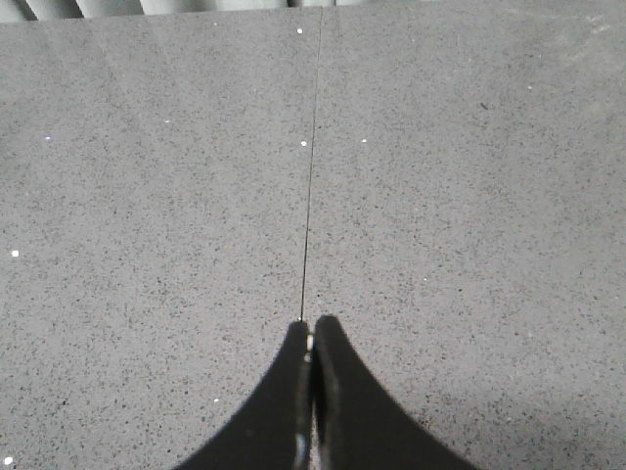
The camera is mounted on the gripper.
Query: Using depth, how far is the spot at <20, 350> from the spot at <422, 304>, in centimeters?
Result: 31.0 centimeters
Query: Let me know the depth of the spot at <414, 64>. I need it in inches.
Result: 20.7 inches
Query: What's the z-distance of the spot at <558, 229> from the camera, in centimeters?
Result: 39.1 centimeters
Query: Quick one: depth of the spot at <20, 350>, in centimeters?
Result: 37.4 centimeters
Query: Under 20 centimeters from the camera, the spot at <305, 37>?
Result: no
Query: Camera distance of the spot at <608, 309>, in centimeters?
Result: 35.0 centimeters
